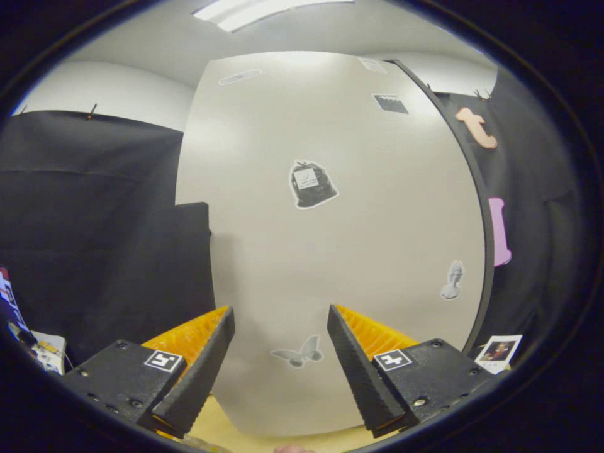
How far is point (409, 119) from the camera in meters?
0.204

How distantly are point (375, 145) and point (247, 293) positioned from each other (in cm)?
21.9

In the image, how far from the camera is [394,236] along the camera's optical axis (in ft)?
0.595

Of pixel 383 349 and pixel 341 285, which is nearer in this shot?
pixel 383 349

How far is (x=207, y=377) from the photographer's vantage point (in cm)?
6.7

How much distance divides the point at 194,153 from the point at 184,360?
0.733 ft

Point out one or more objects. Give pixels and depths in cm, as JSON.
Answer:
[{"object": "door", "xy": [338, 251], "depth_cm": 18.0}]

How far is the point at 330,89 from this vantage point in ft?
0.704

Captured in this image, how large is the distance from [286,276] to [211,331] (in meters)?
0.089

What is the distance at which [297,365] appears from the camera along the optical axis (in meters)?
0.160

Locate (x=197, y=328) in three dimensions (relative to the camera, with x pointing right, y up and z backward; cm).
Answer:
(-6.4, -7.4, -10.0)

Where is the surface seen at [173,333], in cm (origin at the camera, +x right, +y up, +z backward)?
(-7.4, -7.3, -8.6)

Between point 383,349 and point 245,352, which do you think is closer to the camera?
point 383,349

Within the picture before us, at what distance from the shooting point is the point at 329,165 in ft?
0.637

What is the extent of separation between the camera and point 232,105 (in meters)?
0.209

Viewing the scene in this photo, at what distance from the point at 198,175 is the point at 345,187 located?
15.3 centimetres

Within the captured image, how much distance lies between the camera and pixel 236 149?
19.7cm
